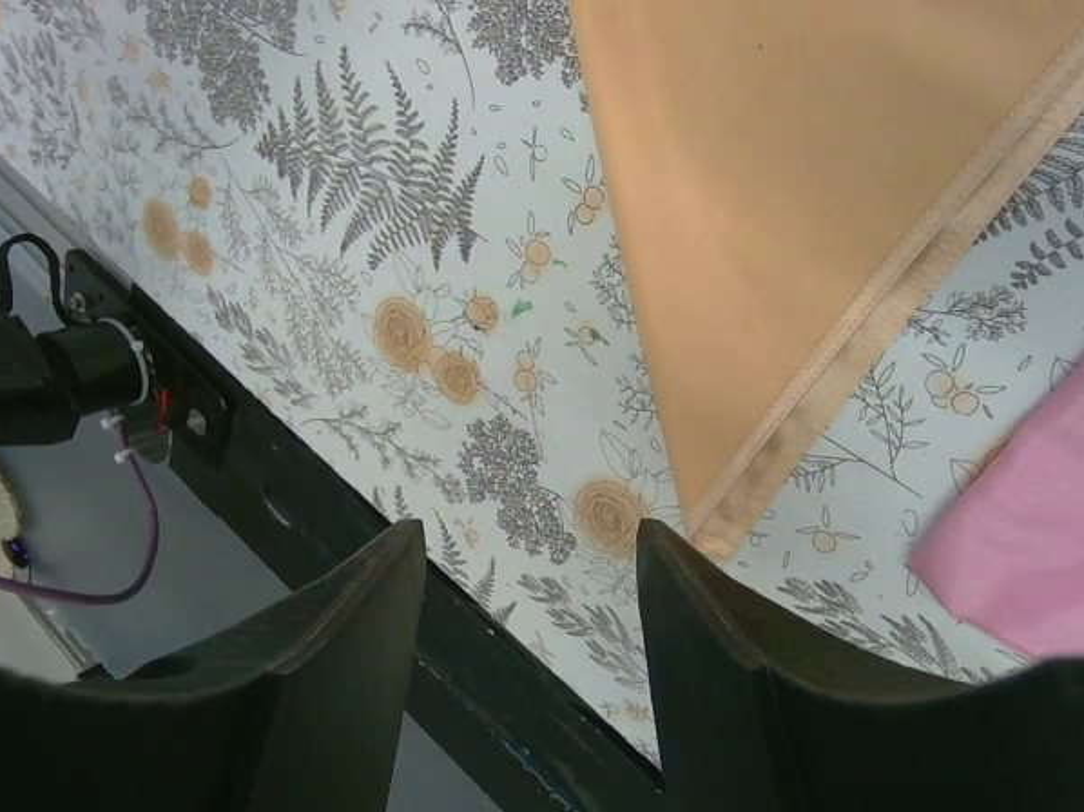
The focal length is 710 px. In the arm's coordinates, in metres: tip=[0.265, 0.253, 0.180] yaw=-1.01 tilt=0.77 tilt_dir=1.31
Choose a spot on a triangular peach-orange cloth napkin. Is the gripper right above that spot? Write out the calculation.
Triangular peach-orange cloth napkin: pixel (811, 154)
Going straight down, the gripper lands at: (762, 378)
Gap right in the image ≈ 0.009 m
Gap up in the image ≈ 0.080 m
Image right, in the arm's axes = (cos(yaw), sin(yaw)) = (cos(-1.01), sin(-1.01)) = (0.532, -0.847)
Image up, in the arm's axes = (-sin(yaw), cos(yaw)) = (0.847, 0.532)
Move = gap right * image right + gap up * image up = 0.009 * (0.532, -0.847) + 0.080 * (0.847, 0.532) = (0.073, 0.035) m
Goal = tip + move = (0.265, 0.253) + (0.073, 0.035) = (0.338, 0.288) m
Length of the move = sqrt(0.073^2 + 0.035^2) = 0.081 m
Lined up (within 0.02 m)? 0.081 >= 0.02, so no
